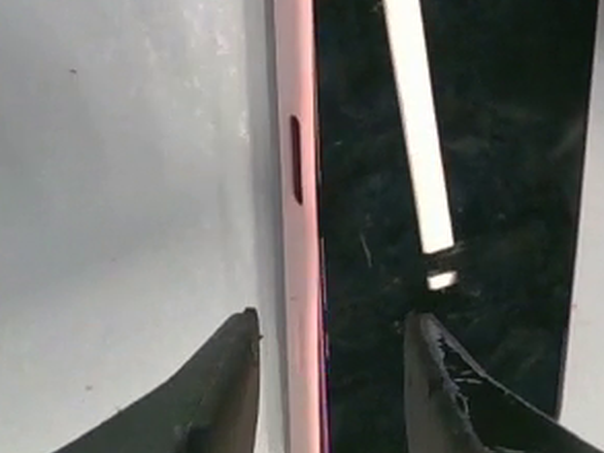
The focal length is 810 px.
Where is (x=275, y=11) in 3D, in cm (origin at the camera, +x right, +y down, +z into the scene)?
(-0.5, -4.3, 16.3)

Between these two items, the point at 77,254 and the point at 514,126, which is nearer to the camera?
the point at 77,254

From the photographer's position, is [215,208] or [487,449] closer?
[487,449]

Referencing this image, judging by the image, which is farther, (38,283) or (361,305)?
(361,305)

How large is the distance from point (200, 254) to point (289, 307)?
0.025 meters

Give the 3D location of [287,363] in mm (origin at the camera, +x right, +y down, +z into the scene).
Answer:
(-3, 33, 197)

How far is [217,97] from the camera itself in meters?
0.165

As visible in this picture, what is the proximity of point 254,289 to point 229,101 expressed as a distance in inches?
1.73

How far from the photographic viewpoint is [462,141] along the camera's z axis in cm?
18.1

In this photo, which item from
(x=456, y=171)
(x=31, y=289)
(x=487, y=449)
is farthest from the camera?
(x=456, y=171)

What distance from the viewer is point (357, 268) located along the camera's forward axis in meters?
0.182

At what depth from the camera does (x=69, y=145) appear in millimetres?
154

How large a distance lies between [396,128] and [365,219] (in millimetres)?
21

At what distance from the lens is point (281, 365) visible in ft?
0.644

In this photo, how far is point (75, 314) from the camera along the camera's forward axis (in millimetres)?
166

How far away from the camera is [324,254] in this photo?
176 millimetres

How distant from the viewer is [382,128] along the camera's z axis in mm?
171

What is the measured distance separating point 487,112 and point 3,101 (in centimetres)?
10.2

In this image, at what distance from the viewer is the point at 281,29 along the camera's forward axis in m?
0.163

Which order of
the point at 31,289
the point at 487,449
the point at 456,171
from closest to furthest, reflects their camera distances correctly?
the point at 487,449
the point at 31,289
the point at 456,171

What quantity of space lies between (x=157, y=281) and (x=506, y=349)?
94mm

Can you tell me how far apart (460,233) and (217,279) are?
2.28 inches

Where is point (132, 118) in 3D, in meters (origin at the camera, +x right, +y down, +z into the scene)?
(-0.033, -0.021, 0.158)
